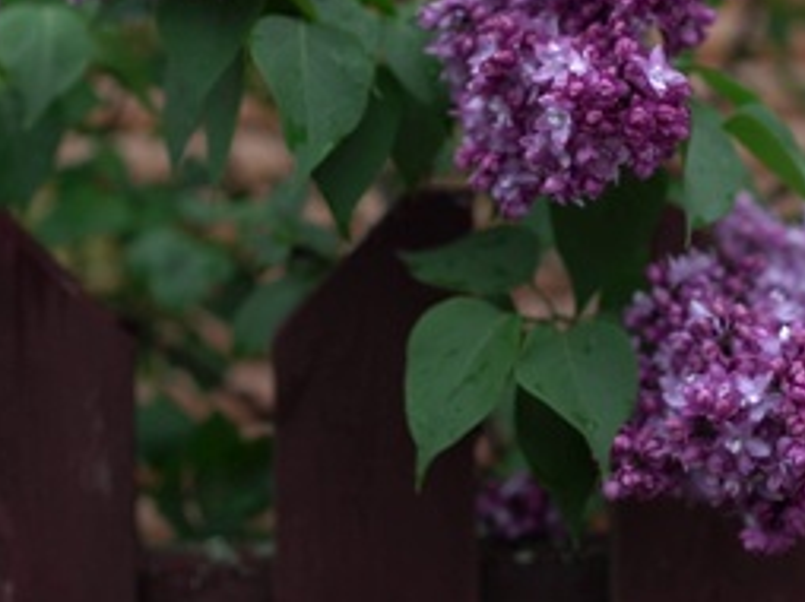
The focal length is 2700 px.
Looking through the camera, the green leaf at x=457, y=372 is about 93 centimeters away.
